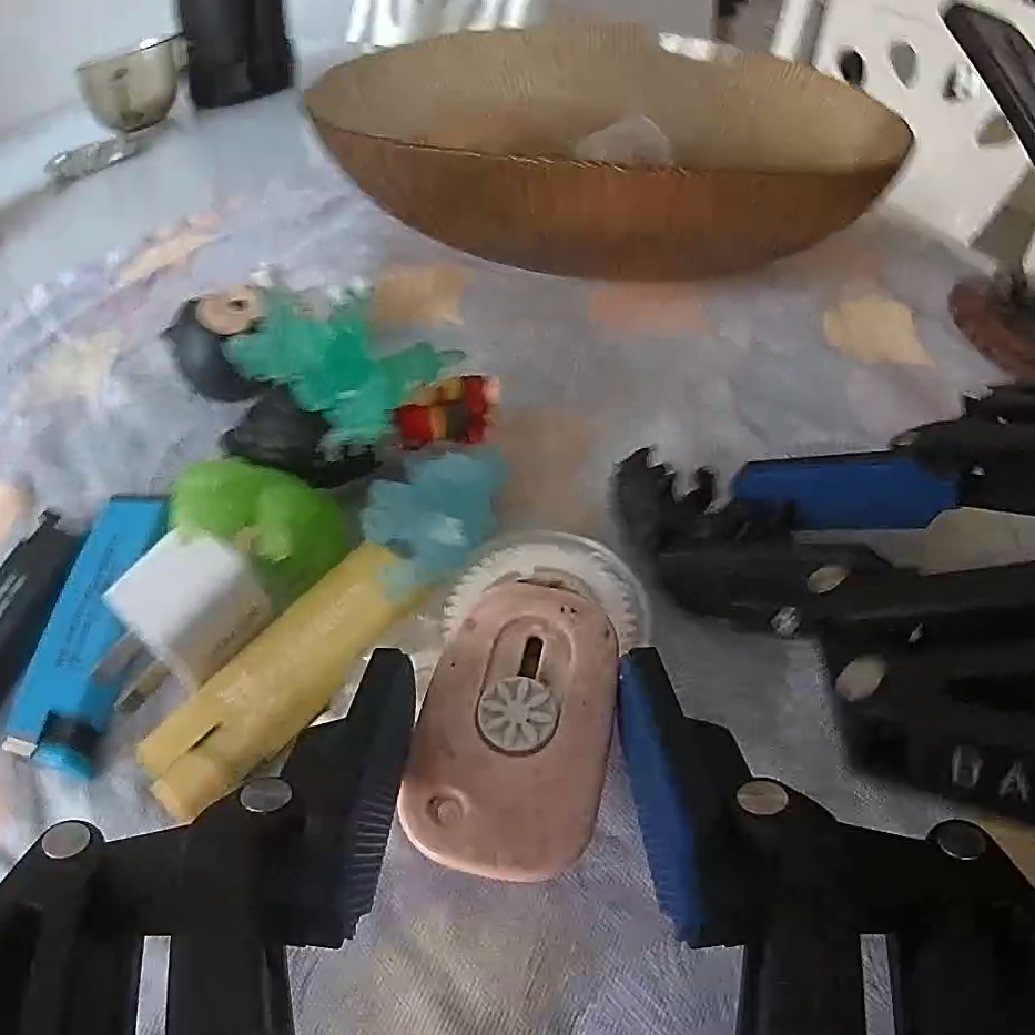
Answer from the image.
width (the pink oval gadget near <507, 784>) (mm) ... 35
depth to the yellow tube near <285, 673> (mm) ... 137
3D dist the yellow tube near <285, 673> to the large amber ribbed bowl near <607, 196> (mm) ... 148
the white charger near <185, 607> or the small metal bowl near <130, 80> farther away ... small metal bowl
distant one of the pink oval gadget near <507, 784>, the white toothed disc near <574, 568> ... white toothed disc
